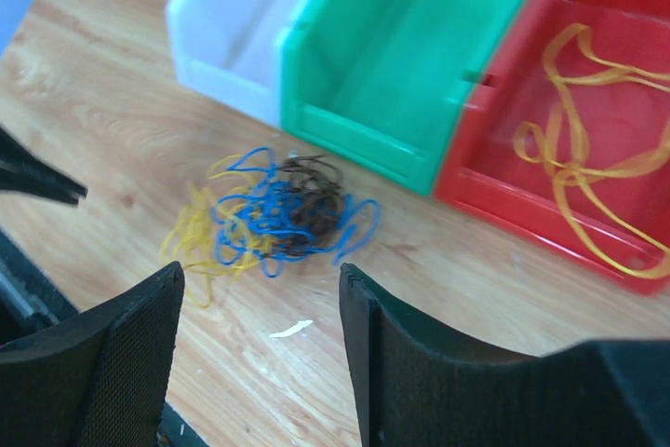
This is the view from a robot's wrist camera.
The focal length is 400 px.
[request] For a person standing where the camera is and facing the same way, which hand, left or right, is nearer to the white bin at pixel column 228, row 33?
[reply] left
[request] Suppose the white bin at pixel column 228, row 33 and a cup placed at the exact middle of the image trade positions. Which way does the cup travel, left or right?
[reply] left
[request] Gust hitting the red bin at pixel column 500, row 185 on its outward-facing side: would it move right or left in the photo?
[reply] left
[request] If an object at the centre and the red bin at pixel column 500, row 185 were listed from right to left, would the red bin at pixel column 500, row 185 be listed after or before the centre object?
[reply] before
